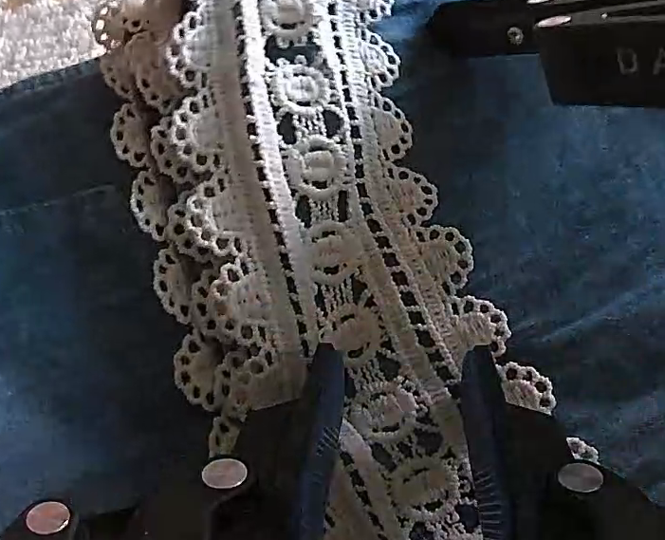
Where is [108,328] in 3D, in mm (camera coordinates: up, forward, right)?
(-13, 121, -49)

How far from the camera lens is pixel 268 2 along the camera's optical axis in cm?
13.2

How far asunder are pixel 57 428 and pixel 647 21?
0.473ft

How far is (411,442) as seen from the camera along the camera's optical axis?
115mm

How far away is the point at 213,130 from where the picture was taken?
0.12 meters

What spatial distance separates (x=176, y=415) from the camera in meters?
0.12

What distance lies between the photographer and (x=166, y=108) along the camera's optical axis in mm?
127

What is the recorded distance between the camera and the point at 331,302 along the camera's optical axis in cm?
12.2

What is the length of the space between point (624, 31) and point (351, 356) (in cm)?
8.6

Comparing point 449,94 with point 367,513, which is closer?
point 367,513

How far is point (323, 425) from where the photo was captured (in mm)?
98

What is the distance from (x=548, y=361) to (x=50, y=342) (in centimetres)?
11.2

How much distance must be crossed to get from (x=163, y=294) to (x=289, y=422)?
44 mm

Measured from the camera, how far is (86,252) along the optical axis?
12.6cm

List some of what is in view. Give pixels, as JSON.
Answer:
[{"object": "white lace band", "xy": [276, 207]}]

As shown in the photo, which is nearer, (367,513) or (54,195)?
(367,513)

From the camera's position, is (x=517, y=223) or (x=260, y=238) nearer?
(x=260, y=238)

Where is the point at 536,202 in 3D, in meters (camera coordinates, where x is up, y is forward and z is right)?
(0.018, 0.148, 0.054)
